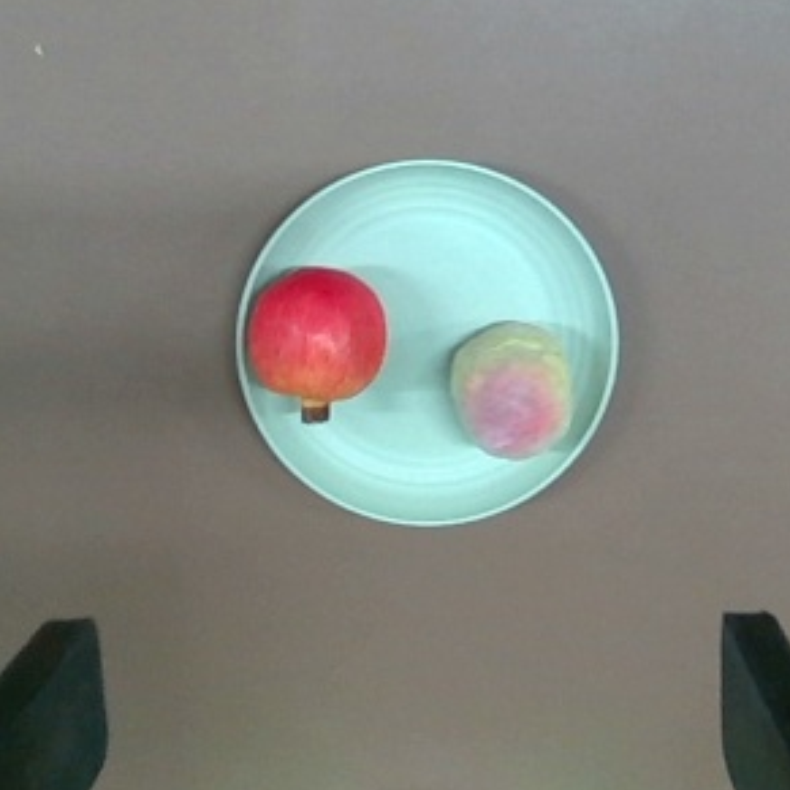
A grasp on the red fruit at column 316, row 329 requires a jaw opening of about 0.078 metres.
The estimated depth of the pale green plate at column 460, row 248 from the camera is 0.628 metres.
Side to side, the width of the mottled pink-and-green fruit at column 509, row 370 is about 0.067 metres.
